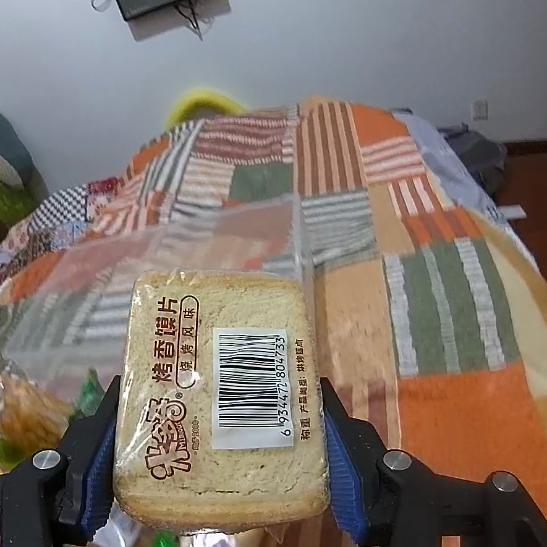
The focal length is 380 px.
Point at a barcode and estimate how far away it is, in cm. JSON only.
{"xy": [251, 395], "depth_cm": 9.7}
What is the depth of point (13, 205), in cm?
160.3
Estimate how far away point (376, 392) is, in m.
0.24
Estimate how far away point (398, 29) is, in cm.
114.3
